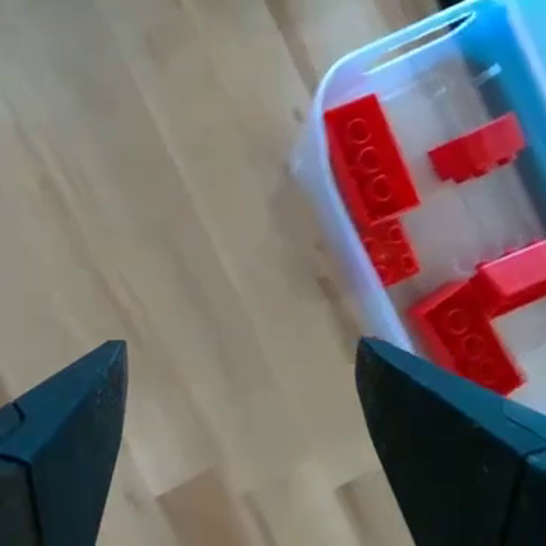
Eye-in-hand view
What is the real-world size of the red block at [370, 173] at its longest? In mm, please. -> 63 millimetres
